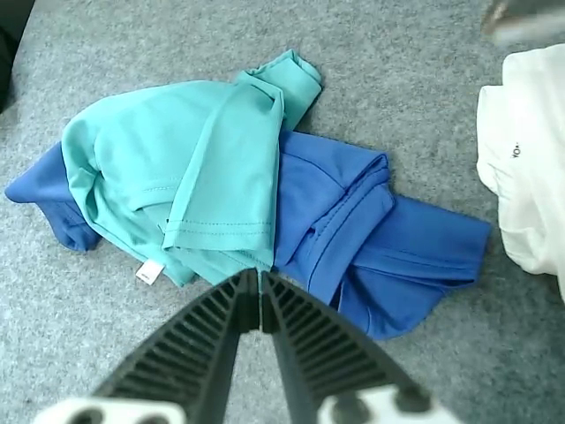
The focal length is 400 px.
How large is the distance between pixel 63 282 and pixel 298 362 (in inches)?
12.44

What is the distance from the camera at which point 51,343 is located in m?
0.325

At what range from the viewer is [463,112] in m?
0.268

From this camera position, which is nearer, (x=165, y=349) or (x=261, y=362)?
(x=165, y=349)

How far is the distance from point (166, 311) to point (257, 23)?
0.836ft

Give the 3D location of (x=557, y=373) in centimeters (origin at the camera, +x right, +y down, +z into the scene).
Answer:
(14.7, 8.6, 21.1)

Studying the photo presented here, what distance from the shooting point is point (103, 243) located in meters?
0.338

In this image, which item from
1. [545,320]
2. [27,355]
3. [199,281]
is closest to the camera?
[545,320]

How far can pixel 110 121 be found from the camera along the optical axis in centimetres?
28.8

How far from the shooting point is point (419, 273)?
0.757 feet

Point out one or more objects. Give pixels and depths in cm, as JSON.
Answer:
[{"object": "blue shirt", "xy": [371, 248], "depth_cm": 24.5}, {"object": "teal shirt", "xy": [177, 169], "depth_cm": 27.2}]

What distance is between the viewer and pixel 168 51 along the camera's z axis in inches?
14.96

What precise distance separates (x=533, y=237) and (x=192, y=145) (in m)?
0.214

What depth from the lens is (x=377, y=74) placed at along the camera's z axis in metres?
0.298

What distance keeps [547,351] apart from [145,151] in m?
0.274

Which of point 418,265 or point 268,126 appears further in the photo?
point 268,126

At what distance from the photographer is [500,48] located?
273 mm

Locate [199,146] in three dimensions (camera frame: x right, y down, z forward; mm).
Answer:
(-55, -45, 269)
